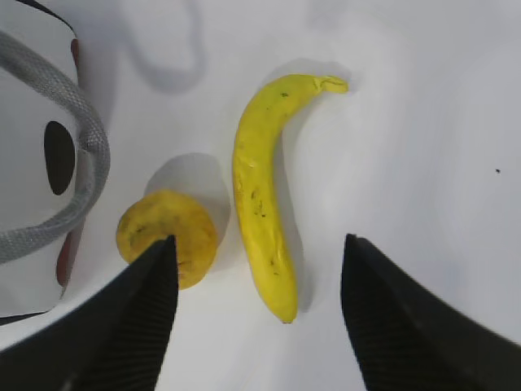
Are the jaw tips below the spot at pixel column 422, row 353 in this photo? no
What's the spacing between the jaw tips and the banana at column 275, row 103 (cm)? 20.1 centimeters
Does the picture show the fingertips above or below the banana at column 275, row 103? below
